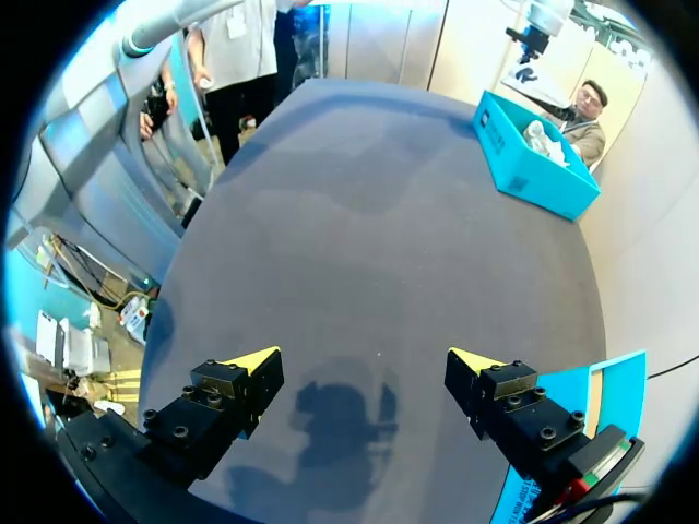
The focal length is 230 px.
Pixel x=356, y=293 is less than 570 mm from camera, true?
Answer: yes
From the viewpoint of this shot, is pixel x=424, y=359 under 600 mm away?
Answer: yes
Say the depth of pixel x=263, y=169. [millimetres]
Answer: Close to 432 mm.
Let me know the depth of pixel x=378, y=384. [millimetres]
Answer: Approximately 274 mm.
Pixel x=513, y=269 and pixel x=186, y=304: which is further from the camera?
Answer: Pixel x=513, y=269, by depth.
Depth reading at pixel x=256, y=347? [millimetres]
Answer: I'd estimate 281 mm.
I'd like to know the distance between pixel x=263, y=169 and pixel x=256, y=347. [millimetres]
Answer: Estimated: 364 mm.
